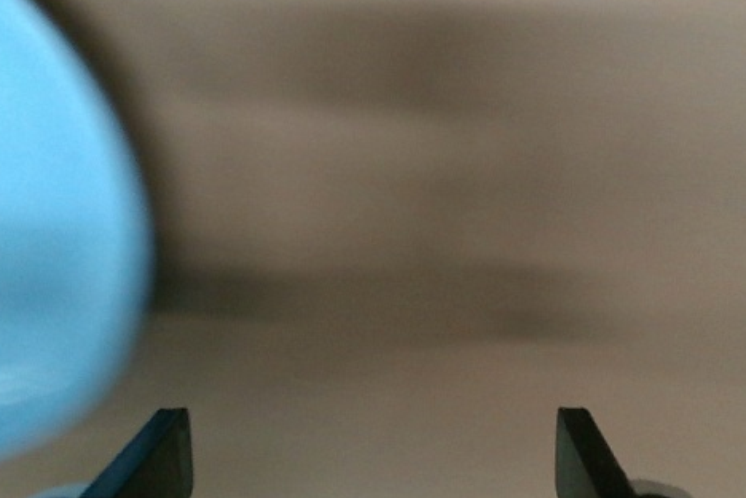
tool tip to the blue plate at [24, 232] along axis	42 millimetres
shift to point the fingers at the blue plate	119 millimetres to the left / 44 millimetres up
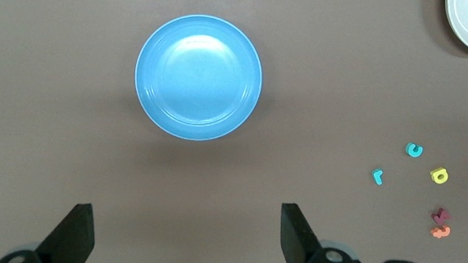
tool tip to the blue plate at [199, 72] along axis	354 millimetres
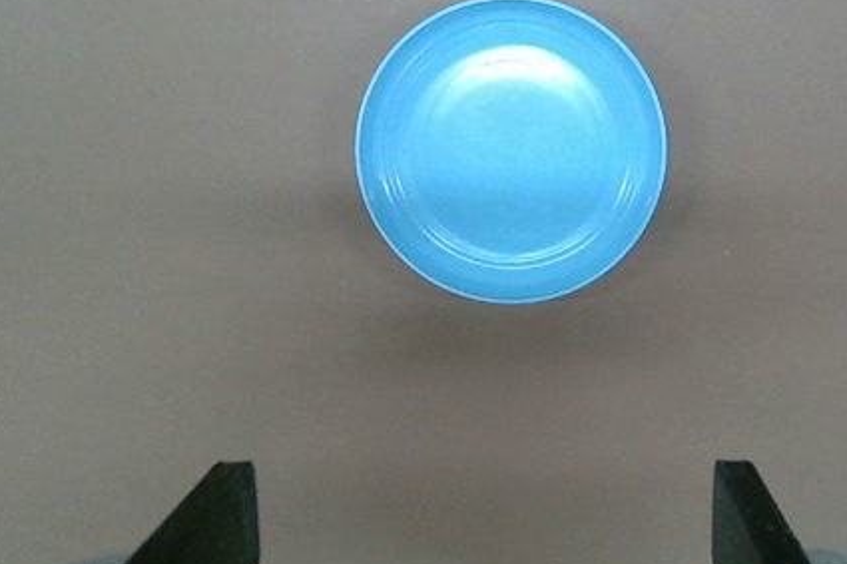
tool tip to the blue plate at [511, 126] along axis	350 millimetres
